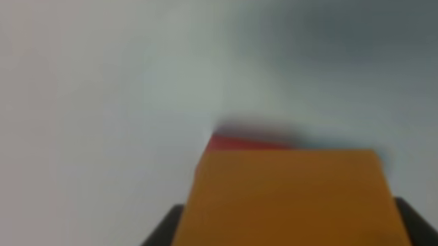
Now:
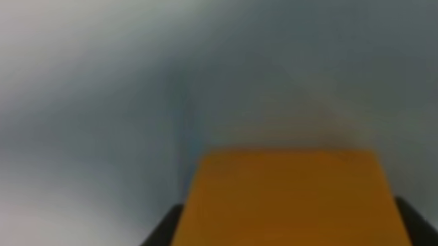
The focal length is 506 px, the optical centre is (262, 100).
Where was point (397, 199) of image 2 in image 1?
on the gripper
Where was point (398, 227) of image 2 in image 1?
on the gripper
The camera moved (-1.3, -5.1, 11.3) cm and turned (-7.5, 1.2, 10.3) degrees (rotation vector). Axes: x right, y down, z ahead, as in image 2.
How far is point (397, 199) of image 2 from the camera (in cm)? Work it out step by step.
In image 1: it moves with the camera, so can't triangulate
Estimated depth ≈ 11.4 cm
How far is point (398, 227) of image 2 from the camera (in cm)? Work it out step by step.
In image 1: it moves with the camera, so can't triangulate
Estimated depth ≈ 9.5 cm
